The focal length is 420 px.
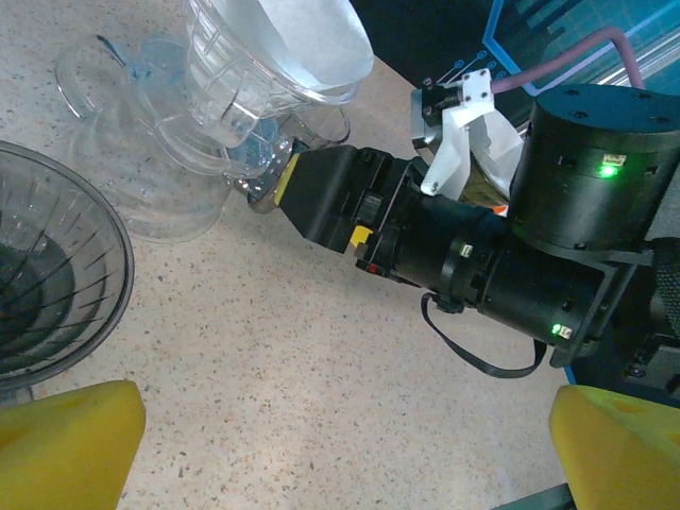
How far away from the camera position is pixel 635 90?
0.17 metres

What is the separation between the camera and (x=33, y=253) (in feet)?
0.66

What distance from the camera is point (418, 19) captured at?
2.265ft

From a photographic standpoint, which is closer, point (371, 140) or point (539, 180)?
point (539, 180)

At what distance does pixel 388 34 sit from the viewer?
706mm

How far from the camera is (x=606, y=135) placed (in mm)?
145

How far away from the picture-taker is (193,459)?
0.25m

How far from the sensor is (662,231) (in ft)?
0.55

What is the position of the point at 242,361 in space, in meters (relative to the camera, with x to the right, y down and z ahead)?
(-0.071, 0.079, 0.303)

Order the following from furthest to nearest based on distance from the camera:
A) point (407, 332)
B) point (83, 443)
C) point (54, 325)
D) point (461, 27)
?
1. point (461, 27)
2. point (407, 332)
3. point (54, 325)
4. point (83, 443)

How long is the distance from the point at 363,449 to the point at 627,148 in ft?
0.97

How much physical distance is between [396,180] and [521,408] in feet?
1.57

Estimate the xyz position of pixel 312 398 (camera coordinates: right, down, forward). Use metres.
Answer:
(-0.022, 0.116, 0.332)

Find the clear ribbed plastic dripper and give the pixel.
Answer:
(218,100)

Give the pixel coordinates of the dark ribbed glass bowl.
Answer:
(44, 276)

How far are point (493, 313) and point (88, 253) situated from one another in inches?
8.03

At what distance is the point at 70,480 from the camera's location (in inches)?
2.78

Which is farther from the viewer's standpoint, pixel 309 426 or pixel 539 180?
pixel 309 426

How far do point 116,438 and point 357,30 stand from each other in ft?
0.73
